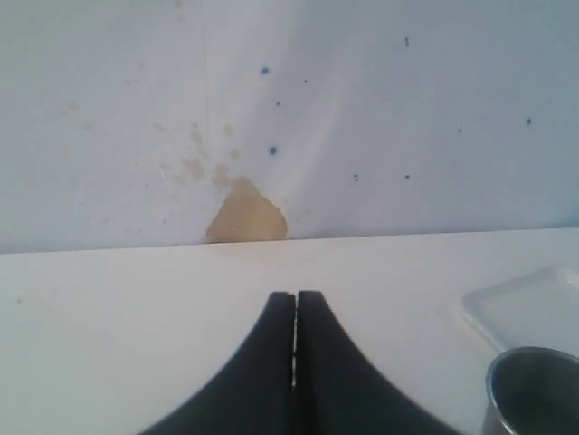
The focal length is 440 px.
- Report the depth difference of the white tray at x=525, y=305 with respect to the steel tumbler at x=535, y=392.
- approximately 208 mm
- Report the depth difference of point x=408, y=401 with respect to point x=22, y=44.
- approximately -449 mm
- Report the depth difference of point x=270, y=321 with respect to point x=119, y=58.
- approximately -437 mm
